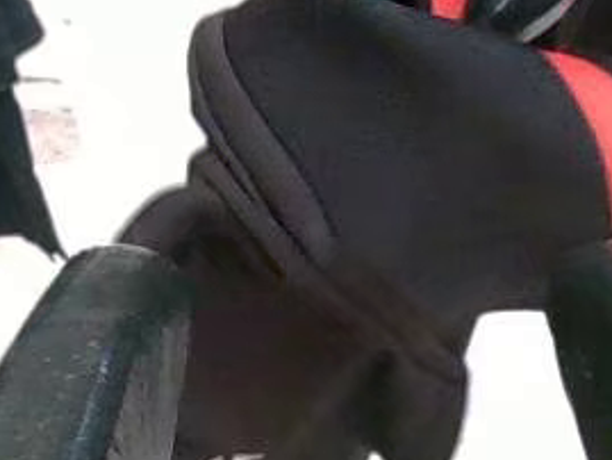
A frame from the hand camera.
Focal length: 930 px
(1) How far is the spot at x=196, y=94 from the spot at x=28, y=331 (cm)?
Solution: 11.5
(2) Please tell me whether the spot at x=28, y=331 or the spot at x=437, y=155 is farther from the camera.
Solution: spot at x=437, y=155
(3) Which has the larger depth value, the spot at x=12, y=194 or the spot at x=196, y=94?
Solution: spot at x=12, y=194
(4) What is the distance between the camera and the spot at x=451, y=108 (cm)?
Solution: 17.7
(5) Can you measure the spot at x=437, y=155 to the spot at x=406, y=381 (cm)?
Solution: 5.3
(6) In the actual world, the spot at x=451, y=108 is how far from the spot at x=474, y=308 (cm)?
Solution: 4.2
